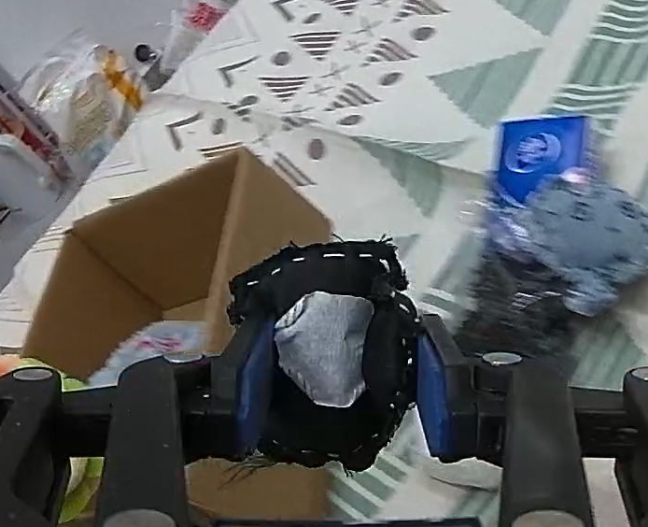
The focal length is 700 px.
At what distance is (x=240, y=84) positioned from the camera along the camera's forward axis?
0.58 metres

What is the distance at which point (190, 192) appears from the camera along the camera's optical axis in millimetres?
387

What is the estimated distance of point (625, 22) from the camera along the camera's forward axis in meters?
0.38

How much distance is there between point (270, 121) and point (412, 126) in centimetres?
11.7

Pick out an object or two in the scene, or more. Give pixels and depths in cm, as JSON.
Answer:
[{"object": "box", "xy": [176, 235], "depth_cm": 41.6}, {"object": "blue tag", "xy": [541, 152], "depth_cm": 31.4}]

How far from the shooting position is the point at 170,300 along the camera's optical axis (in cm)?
46.7

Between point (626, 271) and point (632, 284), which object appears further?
point (632, 284)

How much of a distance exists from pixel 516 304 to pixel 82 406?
0.23 metres

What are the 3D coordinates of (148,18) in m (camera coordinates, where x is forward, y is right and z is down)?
(1.507, -0.410, -0.556)

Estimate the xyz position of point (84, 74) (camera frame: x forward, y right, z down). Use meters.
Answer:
(1.285, -0.476, -0.361)

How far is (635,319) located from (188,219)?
0.823 ft

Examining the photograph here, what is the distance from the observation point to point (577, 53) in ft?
1.29

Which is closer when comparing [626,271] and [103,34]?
[626,271]

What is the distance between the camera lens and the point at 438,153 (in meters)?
0.40

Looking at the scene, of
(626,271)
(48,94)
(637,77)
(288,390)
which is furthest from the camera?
(48,94)

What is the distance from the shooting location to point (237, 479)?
0.27 metres

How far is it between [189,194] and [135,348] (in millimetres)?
91

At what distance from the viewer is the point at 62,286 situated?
1.346 feet
